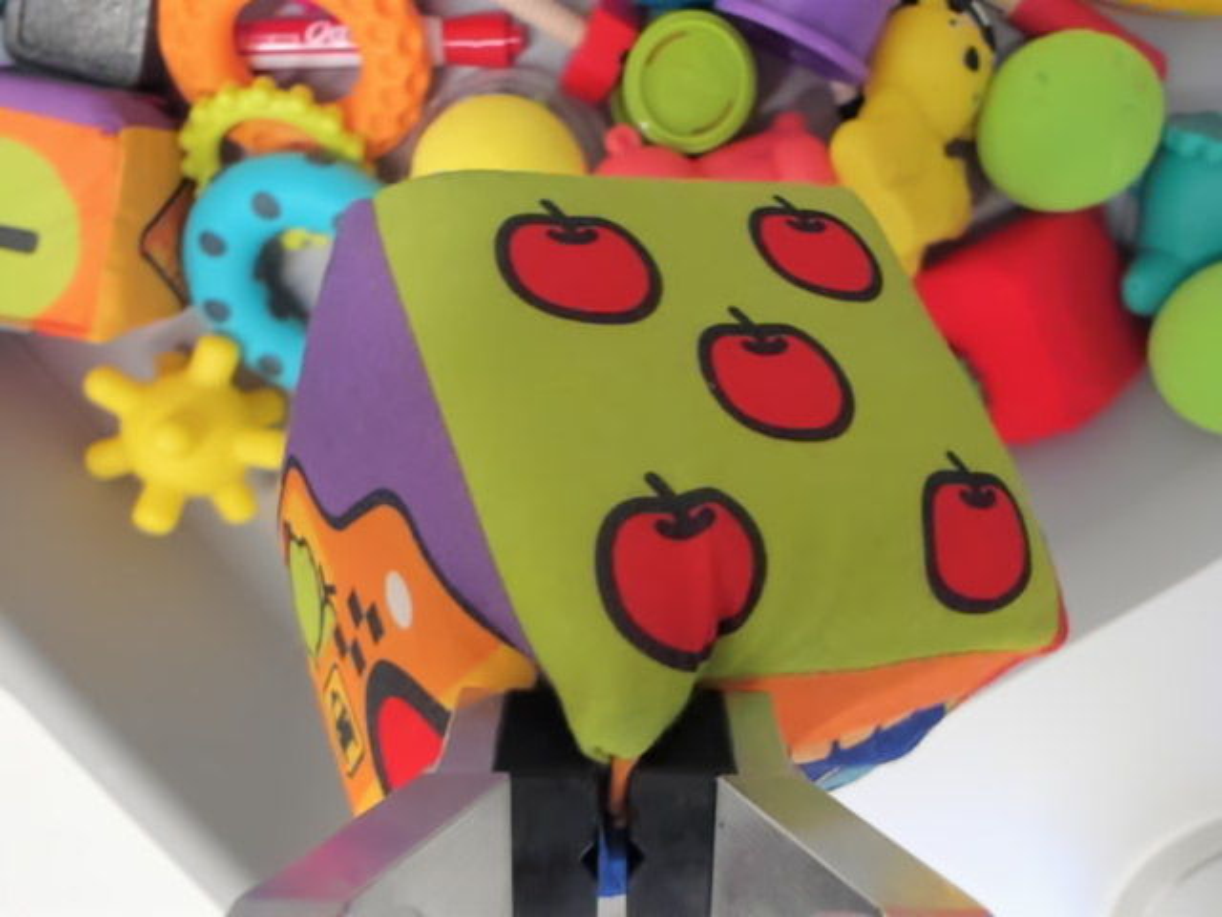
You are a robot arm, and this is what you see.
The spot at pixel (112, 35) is 0.0 cm above the table.
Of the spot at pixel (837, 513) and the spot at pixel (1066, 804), the spot at pixel (1066, 804) is lower.
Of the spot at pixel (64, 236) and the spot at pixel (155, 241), the spot at pixel (64, 236) is higher.
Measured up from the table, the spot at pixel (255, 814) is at 8.9 cm.
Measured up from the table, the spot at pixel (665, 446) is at 26.9 cm.
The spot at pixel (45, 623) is 8.6 cm above the table.
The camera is 37.3 cm above the table.
